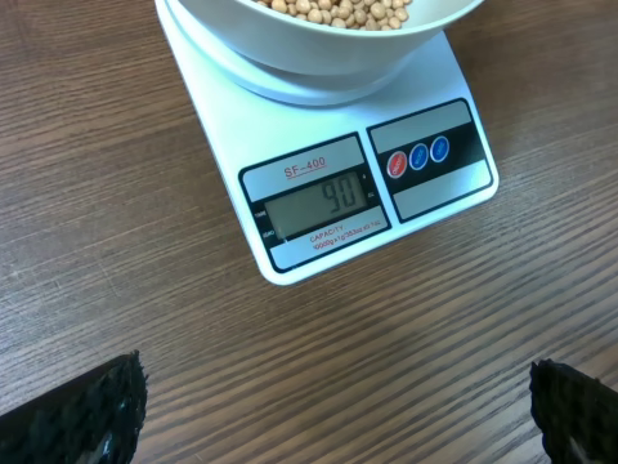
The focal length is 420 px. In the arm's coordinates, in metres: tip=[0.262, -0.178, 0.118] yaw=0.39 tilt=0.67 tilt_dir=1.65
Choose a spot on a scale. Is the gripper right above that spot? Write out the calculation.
Scale: pixel (354, 159)
Spot straight below the gripper: (288, 340)
Offset right in the image: about 0.030 m
Offset up in the image: about 0.096 m
Image right, in the arm's axes = (cos(yaw), sin(yaw)) = (cos(0.39), sin(0.39)) = (0.925, 0.380)
Image up, in the arm's axes = (-sin(yaw), cos(yaw)) = (-0.380, 0.925)
Move = offset right * image right + offset up * image up = 0.030 * (0.925, 0.380) + 0.096 * (-0.380, 0.925) = (-0.009, 0.100) m
Target = tip + move = (0.262, -0.178) + (-0.009, 0.100) = (0.253, -0.078) m
Distance to move = sqrt((-0.009)^2 + 0.100^2) = 0.100 m
Lined up (within 0.02 m)? 0.100 >= 0.02, so no
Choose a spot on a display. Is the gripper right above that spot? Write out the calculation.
Display: pixel (303, 210)
Spot straight below the gripper: (288, 340)
Offset right in the image: about 0.004 m
Offset up in the image: about 0.067 m
Image right, in the arm's axes = (cos(yaw), sin(yaw)) = (cos(0.39), sin(0.39)) = (0.925, 0.380)
Image up, in the arm's axes = (-sin(yaw), cos(yaw)) = (-0.380, 0.925)
Move = offset right * image right + offset up * image up = 0.004 * (0.925, 0.380) + 0.067 * (-0.380, 0.925) = (-0.022, 0.063) m
Target = tip + move = (0.262, -0.178) + (-0.022, 0.063) = (0.240, -0.115) m
Distance to move = sqrt((-0.022)^2 + 0.063^2) = 0.067 m
Lined up (within 0.02 m)? 0.067 >= 0.02, so no
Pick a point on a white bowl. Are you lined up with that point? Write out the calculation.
White bowl: pixel (303, 47)
Spot straight below the gripper: (288, 340)
Offset right in the image: about -0.008 m (measured in the arm's xy plane; from this camera angle, the point appears right of the landing spot)
Offset up in the image: about 0.110 m
Image right, in the arm's axes = (cos(yaw), sin(yaw)) = (cos(0.39), sin(0.39)) = (0.925, 0.380)
Image up, in the arm's axes = (-sin(yaw), cos(yaw)) = (-0.380, 0.925)
Move = offset right * image right + offset up * image up = -0.008 * (0.925, 0.380) + 0.110 * (-0.380, 0.925) = (-0.049, 0.099) m
Target = tip + move = (0.262, -0.178) + (-0.049, 0.099) = (0.213, -0.079) m
Distance to move = sqrt((-0.049)^2 + 0.099^2) = 0.110 m
Lined up (within 0.02 m)? 0.110 >= 0.02, so no
